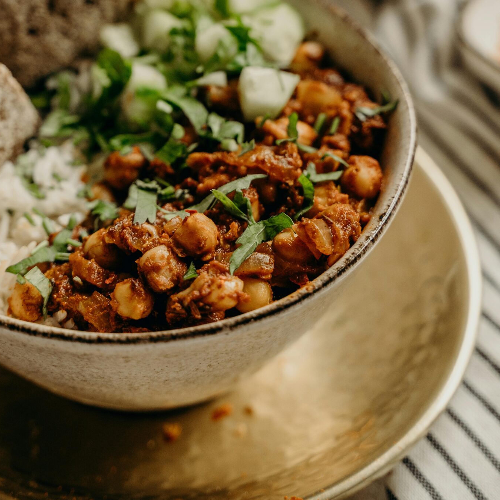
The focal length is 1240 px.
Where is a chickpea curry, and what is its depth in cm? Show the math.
Location: (202, 170)
Opposite edges: (30, 320), (327, 54)
Apparent span = sqrt((327 - 30)**2 + (320 - 54)**2) = 399 px
True span ~ 11.3 cm
Depth = focal length * true span / apparent span = 1240 * 11.3 / 399 = 35.1 cm
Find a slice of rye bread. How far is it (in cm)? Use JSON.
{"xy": [39, 2], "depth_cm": 39.0}
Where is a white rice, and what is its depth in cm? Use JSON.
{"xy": [2, 226], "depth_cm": 36.1}
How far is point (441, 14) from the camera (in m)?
0.487
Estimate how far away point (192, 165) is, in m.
0.354
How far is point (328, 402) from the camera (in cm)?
36.3
